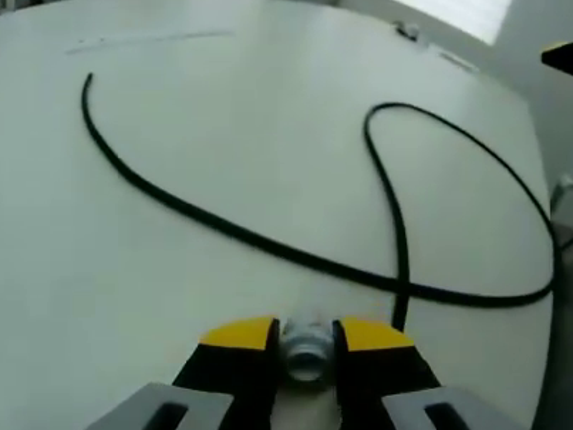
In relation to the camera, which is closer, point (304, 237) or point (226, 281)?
point (226, 281)

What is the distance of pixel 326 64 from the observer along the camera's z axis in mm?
431

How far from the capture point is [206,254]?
0.145 meters

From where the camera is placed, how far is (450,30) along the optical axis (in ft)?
5.409

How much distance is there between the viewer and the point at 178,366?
0.103 m

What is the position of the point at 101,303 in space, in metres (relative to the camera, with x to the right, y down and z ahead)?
(-0.081, 0.041, 0.110)

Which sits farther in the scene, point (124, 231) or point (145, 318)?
point (124, 231)

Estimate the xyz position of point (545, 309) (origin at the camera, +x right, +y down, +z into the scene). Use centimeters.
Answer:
(20.1, 8.3, 16.3)

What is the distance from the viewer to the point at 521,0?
1177 mm

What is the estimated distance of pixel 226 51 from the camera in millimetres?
369

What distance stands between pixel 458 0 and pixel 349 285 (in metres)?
2.367

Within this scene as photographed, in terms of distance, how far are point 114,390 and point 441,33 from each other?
8.026 feet

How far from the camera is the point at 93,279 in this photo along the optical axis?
0.380ft

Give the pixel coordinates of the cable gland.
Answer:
(303, 356)

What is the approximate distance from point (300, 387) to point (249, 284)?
5.4cm

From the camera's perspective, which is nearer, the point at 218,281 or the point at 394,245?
the point at 218,281

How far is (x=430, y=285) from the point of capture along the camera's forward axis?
6.40 inches

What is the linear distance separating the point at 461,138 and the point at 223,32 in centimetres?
42.5
